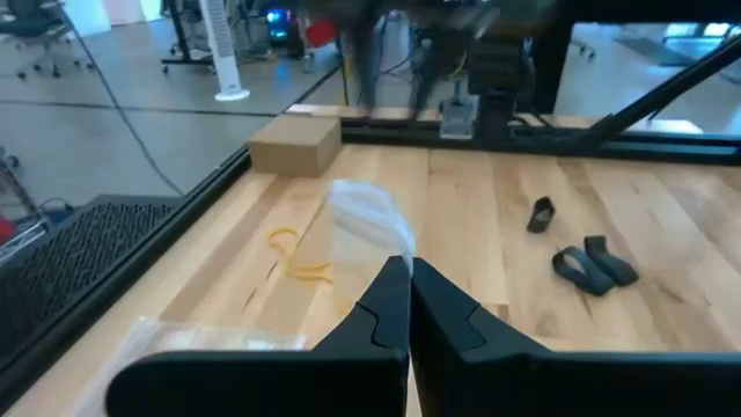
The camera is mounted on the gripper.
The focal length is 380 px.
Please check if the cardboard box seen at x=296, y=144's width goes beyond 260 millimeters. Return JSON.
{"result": false}
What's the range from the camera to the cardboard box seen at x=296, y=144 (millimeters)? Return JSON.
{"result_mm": 519}
